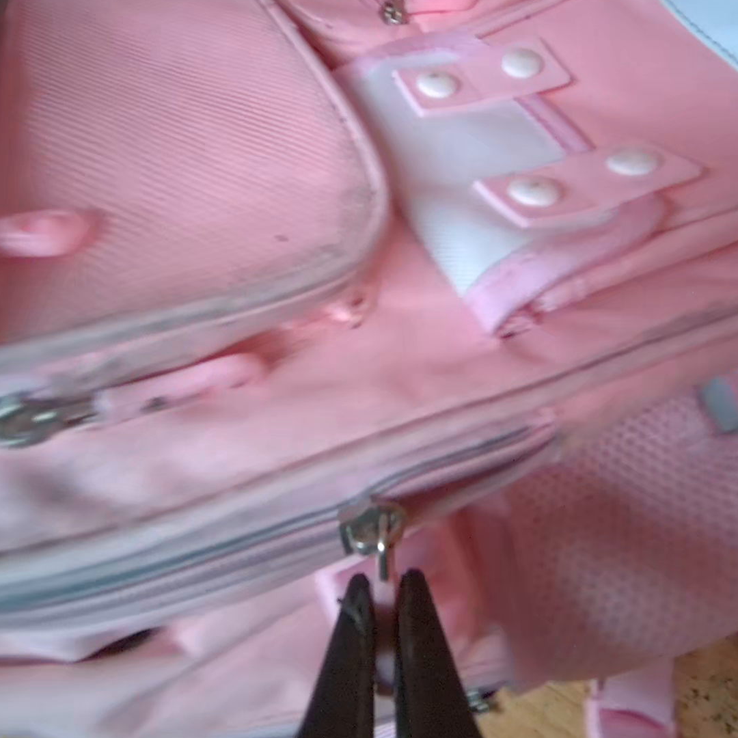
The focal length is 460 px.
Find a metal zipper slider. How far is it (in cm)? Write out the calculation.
Location: (372, 527)
Opposite edges: (341, 528), (395, 544)
Span in pixels = √((395 − 341)² + (544 − 528)²) = 56 px
Physical span ≈ 1.0 cm
Distance from the camera = focal length × physical span ÷ span in pixels = 460 × 1.0 ÷ 56 = 8.2 cm
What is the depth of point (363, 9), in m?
0.17
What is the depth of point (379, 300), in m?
0.10
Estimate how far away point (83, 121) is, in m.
0.11
